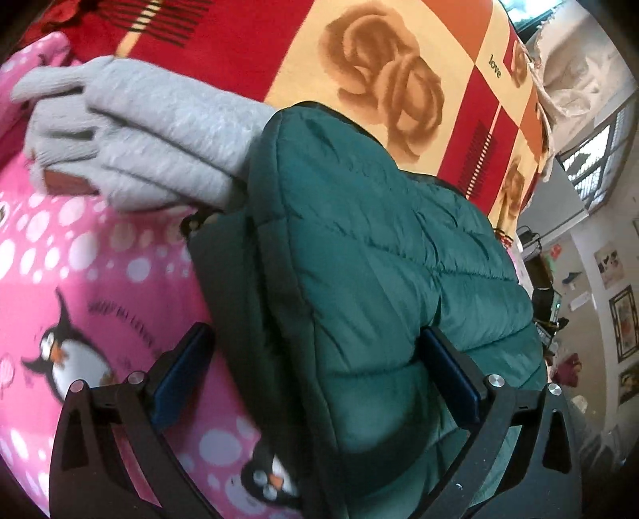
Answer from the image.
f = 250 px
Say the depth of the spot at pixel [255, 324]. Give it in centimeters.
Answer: About 8.5 cm.
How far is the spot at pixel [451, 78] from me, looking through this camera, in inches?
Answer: About 9.3 in.
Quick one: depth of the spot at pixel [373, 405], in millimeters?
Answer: About 74 mm.
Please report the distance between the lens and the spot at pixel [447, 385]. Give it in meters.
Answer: About 0.081 m.
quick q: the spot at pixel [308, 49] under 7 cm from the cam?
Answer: No.
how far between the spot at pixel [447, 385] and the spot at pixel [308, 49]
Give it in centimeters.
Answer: About 26.0 cm.
